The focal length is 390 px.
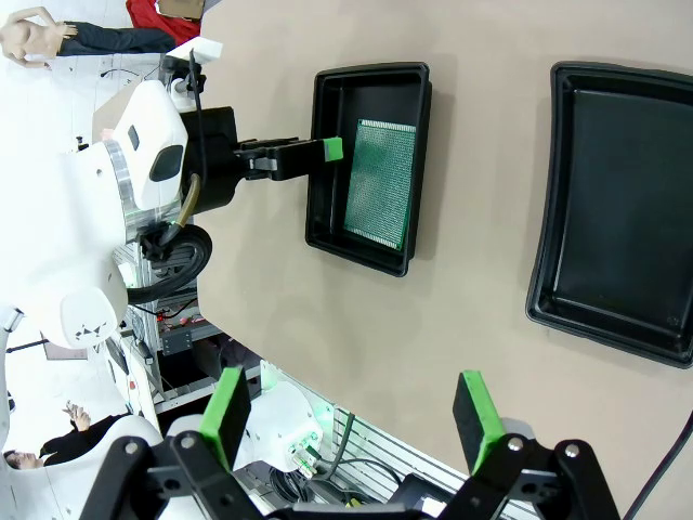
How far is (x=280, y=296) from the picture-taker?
20.79 inches

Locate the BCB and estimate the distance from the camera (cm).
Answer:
[382, 184], 37.7 cm

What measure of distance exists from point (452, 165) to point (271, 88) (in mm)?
288

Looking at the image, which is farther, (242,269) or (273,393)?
(273,393)

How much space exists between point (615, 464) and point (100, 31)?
3060 mm

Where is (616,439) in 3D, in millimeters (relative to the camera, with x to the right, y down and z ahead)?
(228, 142, 246)

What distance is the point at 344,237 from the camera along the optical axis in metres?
0.420

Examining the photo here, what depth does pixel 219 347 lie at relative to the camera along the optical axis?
2.346 metres

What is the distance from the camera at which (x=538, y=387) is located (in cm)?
29.6

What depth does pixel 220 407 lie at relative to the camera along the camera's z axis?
107mm

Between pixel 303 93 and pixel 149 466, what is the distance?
0.438m

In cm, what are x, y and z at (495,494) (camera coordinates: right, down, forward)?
(3.3, 4.9, 7.0)

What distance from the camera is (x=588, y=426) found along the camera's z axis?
0.265m

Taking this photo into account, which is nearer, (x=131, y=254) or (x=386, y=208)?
(x=386, y=208)

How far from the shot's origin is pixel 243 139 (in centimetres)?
53.5

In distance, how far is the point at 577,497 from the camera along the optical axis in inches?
2.64

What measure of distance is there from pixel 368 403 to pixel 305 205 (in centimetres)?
25.0

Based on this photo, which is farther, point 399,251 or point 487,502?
point 399,251
